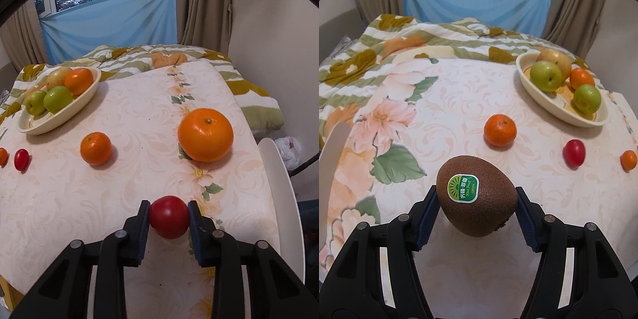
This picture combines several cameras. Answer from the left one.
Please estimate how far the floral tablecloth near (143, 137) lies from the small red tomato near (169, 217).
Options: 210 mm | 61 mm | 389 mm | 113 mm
113 mm
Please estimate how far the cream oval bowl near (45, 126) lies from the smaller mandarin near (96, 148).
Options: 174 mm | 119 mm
119 mm
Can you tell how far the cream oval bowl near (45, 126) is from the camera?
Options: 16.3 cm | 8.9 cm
16.3 cm
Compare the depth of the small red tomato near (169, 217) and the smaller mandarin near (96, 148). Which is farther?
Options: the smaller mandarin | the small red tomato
the smaller mandarin
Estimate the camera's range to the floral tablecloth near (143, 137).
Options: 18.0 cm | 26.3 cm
18.0 cm
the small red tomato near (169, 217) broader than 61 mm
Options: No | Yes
No
